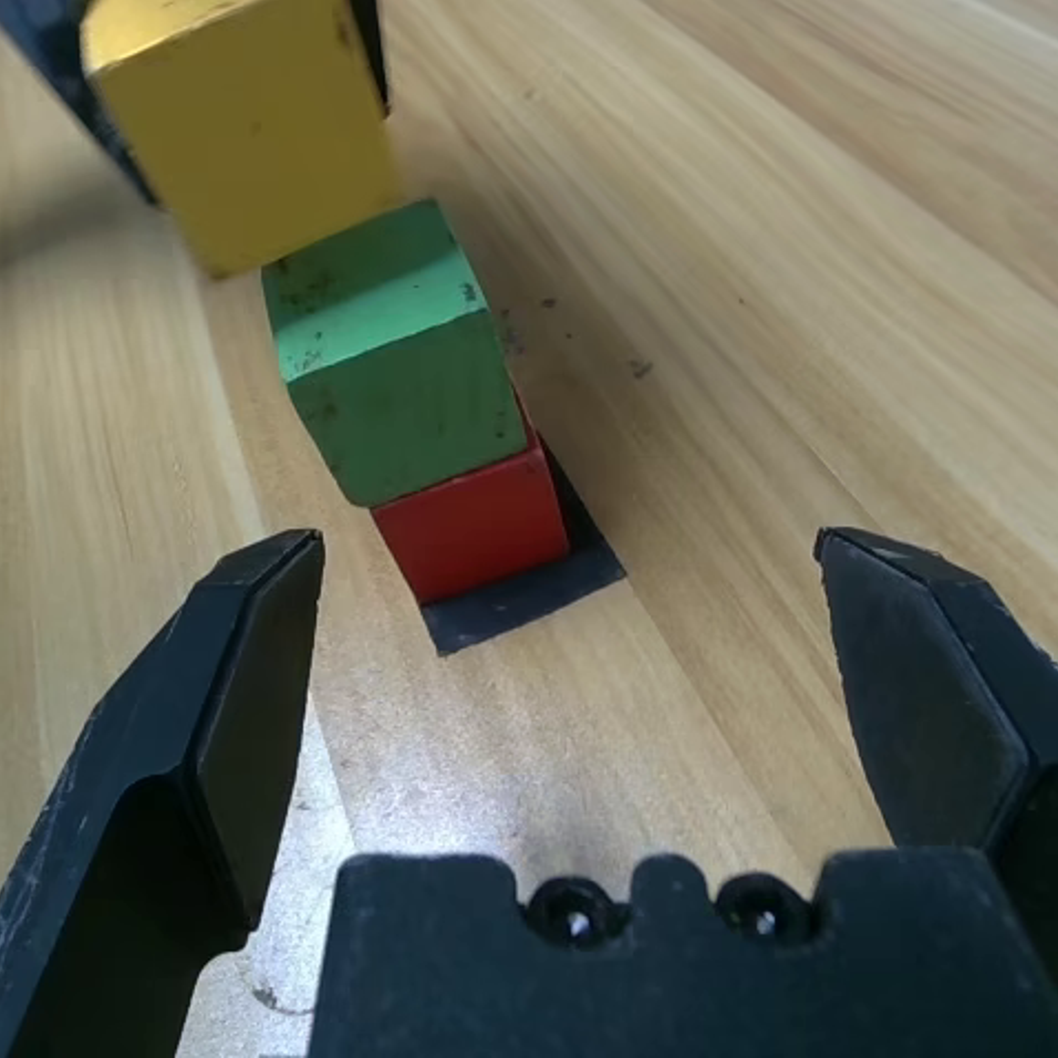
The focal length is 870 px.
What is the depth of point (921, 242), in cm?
25.4
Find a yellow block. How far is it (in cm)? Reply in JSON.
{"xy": [242, 100], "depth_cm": 14.1}
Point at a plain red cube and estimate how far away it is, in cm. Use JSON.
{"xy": [488, 525], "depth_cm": 20.1}
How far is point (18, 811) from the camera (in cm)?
20.3
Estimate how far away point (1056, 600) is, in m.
0.181
